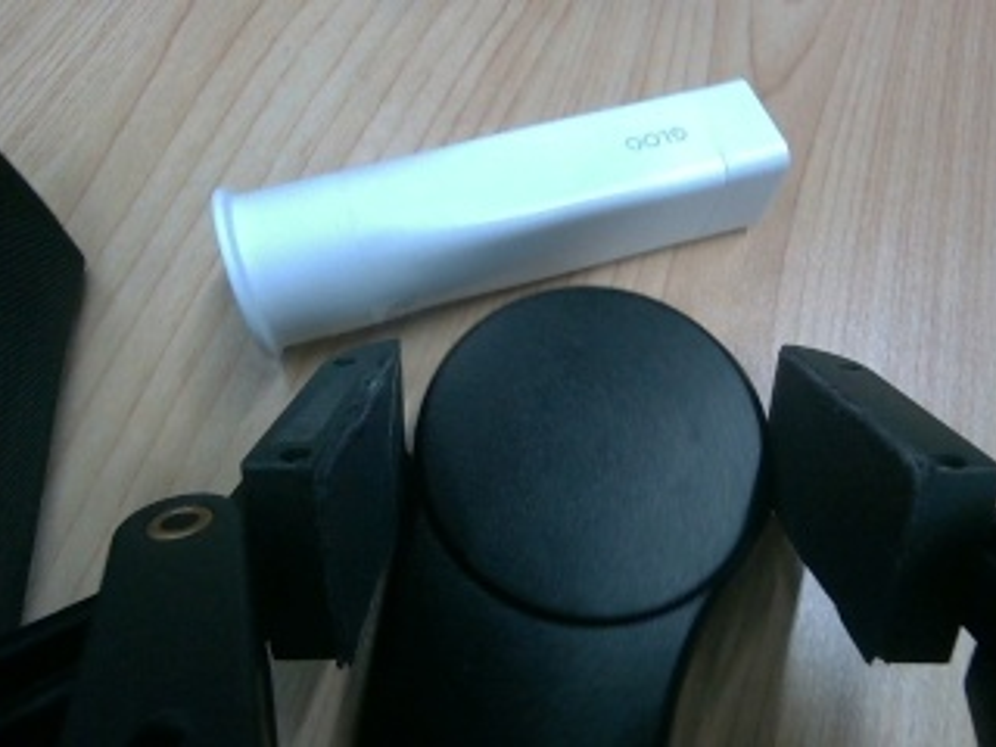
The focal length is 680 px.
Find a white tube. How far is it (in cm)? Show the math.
Pixel: (359, 244)
Opposite edges: (228, 273), (786, 155)
Size in pixels = sqrt((786 - 228)^2 + (273 - 155)^2) = 570 px
Actual size: about 8.7 cm
Distance from the camera = focal length * actual size / size in pixels = 680 * 8.7 / 570 = 10.4 cm
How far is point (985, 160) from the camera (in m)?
0.133
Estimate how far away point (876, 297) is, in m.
0.120
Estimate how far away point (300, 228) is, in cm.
9.6
